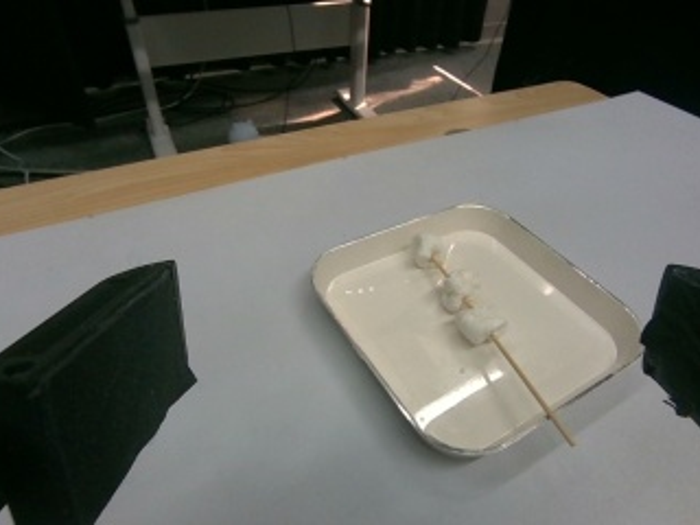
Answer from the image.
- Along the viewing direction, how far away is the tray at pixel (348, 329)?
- That's 0.270 meters.
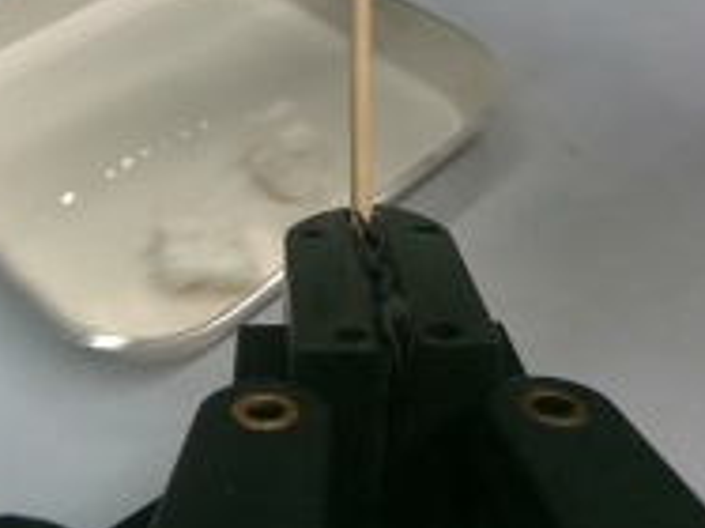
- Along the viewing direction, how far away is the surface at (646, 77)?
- That's 0.275 meters.
